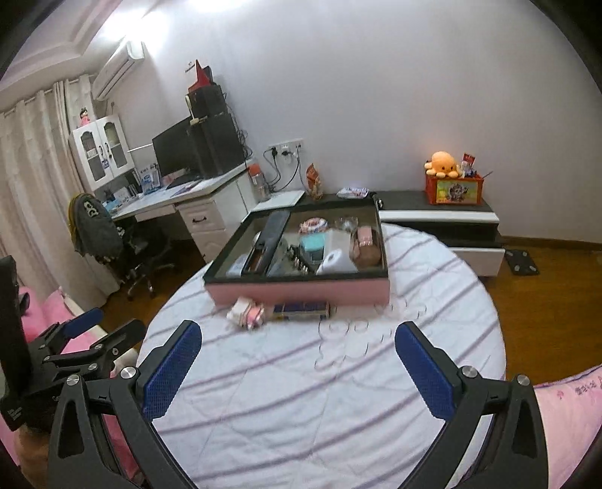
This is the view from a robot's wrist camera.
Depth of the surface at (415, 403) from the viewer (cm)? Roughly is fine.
18
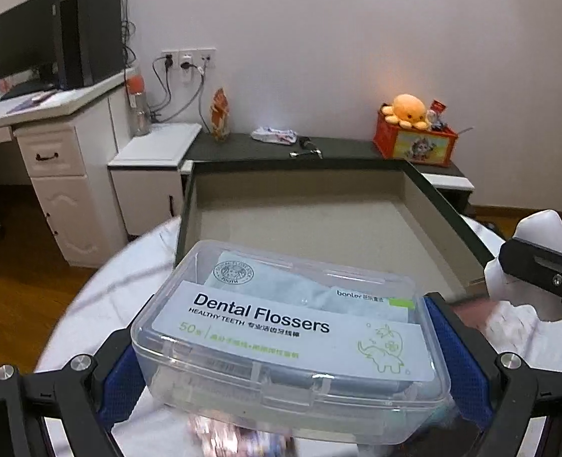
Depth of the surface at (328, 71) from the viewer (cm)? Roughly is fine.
120
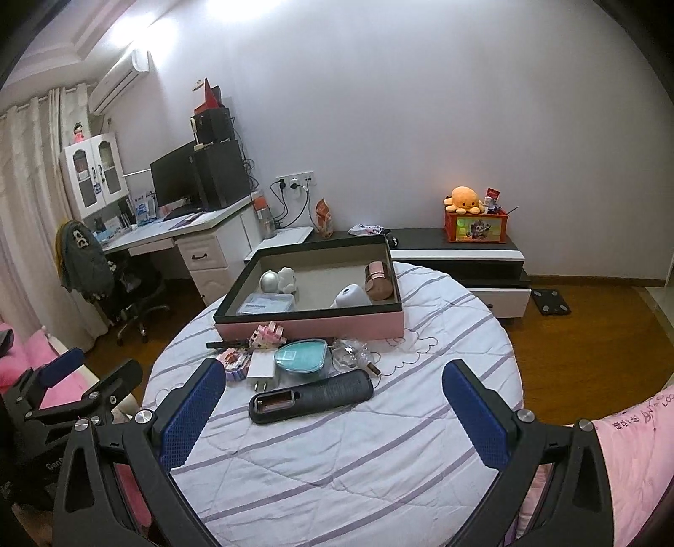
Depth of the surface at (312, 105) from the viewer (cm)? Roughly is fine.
118
